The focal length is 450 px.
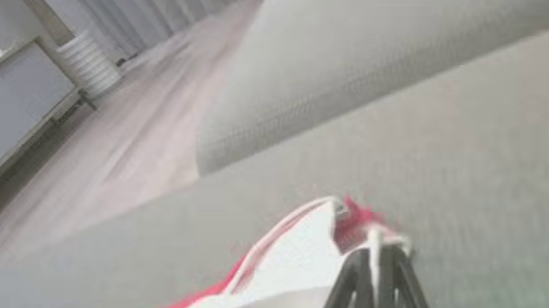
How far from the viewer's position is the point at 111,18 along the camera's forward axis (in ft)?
12.909

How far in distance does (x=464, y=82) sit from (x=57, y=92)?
2.947 meters

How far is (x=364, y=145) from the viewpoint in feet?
0.853

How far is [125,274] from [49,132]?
3218 millimetres

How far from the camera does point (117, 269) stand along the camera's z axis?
1.025 feet

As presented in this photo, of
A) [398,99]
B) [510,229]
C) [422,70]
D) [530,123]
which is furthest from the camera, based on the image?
[422,70]

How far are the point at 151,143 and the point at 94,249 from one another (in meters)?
1.592

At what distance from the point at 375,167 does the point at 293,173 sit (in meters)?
0.062

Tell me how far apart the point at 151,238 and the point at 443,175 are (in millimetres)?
206

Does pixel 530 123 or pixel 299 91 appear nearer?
pixel 530 123

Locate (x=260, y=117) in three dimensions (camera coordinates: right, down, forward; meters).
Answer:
(-0.013, -0.038, 0.520)

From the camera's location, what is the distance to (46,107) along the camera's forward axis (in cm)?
278.0

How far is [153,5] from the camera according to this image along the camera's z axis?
3.816 metres

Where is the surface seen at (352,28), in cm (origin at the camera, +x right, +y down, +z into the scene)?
(8.6, -13.6, 51.5)

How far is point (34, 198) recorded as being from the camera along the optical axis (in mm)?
2221

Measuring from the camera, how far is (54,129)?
3.252 meters

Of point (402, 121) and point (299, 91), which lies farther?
point (299, 91)

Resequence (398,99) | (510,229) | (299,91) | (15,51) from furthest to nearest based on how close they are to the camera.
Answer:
(15,51) → (299,91) → (398,99) → (510,229)

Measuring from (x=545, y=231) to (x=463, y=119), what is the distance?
0.098 m

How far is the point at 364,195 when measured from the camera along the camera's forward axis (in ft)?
0.698

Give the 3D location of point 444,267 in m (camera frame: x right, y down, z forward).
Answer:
(0.060, 0.040, 0.149)

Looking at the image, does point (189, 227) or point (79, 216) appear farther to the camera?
point (79, 216)

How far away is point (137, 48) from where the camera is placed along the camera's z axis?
13.160ft
